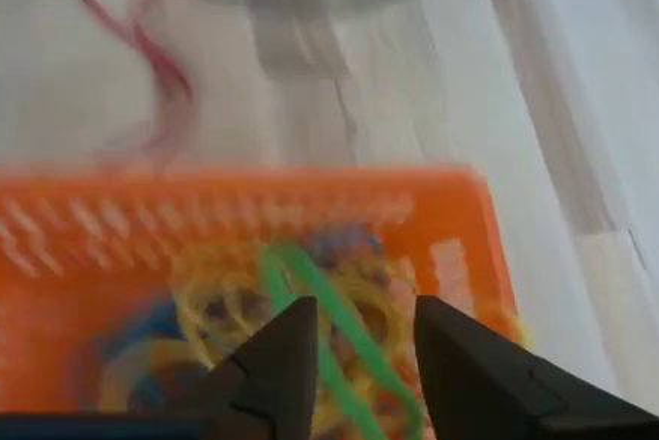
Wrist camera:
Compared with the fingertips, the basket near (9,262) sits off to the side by 103 millimetres to the left.
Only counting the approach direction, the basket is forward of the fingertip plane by 35 millimetres.
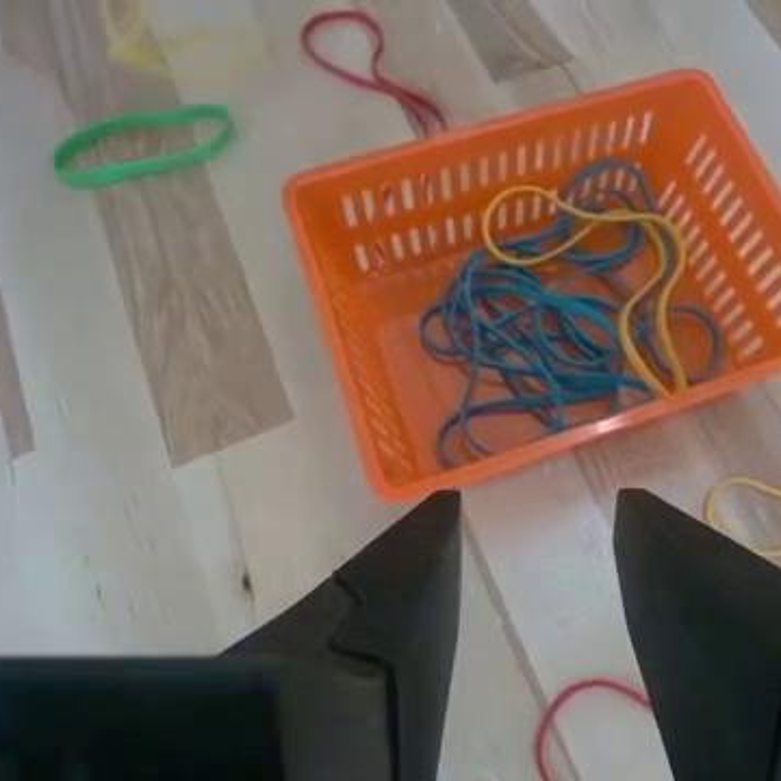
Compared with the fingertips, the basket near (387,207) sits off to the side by 42 millimetres to the left.
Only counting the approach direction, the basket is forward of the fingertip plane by 160 millimetres.
